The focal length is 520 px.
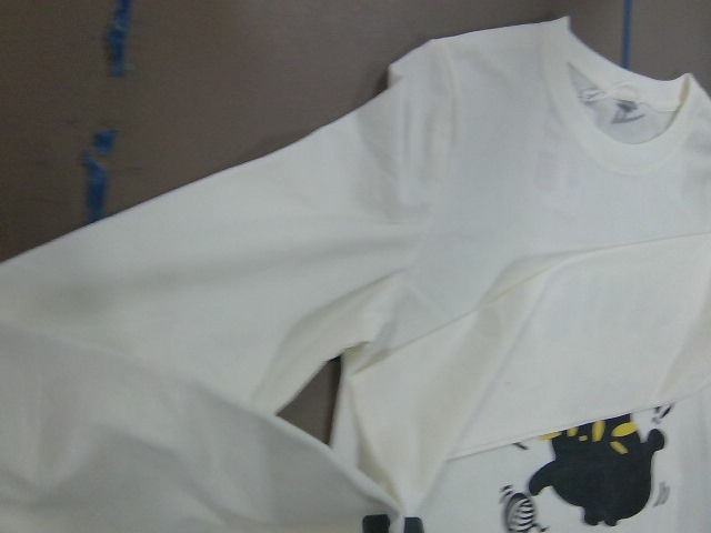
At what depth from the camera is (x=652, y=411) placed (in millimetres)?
431

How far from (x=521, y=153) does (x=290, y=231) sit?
0.631ft

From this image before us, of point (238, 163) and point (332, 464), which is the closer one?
point (332, 464)

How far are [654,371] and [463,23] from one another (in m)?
0.320

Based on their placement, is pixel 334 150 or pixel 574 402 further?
pixel 574 402

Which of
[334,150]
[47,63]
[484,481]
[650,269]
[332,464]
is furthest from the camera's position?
[650,269]

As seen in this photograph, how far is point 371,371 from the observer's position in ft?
1.063

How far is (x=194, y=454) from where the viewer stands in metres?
0.213

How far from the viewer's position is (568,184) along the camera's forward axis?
40.2 cm

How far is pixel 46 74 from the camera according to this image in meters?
0.259

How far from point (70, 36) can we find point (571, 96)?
345mm

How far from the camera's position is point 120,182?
0.272m

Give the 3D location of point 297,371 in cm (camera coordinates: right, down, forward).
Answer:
(-3.4, 5.9, 29.8)

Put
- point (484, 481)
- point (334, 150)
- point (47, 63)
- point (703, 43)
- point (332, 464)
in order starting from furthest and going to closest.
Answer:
1. point (703, 43)
2. point (484, 481)
3. point (334, 150)
4. point (47, 63)
5. point (332, 464)

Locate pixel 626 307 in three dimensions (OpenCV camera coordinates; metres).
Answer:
(0.222, 0.031, 0.425)

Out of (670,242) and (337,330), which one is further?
(670,242)

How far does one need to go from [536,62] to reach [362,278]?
21.9cm

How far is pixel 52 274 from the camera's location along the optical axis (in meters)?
0.253

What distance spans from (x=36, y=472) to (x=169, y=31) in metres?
0.232

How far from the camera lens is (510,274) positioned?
37.8 centimetres

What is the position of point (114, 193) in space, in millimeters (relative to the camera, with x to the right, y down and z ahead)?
(-126, -40, 271)

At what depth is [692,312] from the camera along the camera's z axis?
0.450 metres

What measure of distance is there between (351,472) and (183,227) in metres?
0.156
